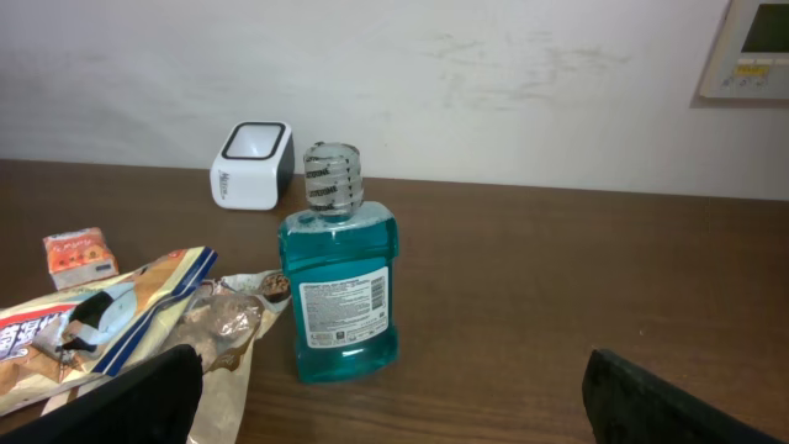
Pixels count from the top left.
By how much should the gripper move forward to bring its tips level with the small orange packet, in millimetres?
261

